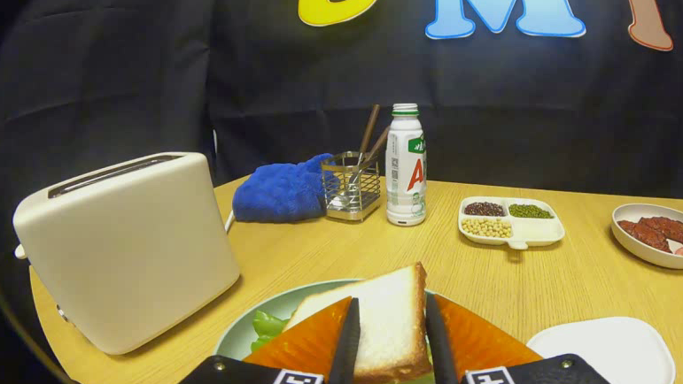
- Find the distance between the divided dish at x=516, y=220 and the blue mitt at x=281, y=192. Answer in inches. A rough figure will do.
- Roughly 15 inches.
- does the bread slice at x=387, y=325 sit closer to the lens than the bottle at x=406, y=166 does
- Yes.
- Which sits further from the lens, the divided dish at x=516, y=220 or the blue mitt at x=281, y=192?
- That would be the blue mitt.
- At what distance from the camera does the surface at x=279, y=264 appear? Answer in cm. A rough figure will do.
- It's 36 centimetres away.
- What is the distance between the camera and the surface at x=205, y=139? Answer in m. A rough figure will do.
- Its depth is about 1.06 metres.
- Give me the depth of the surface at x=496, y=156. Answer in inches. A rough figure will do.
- That's 22 inches.
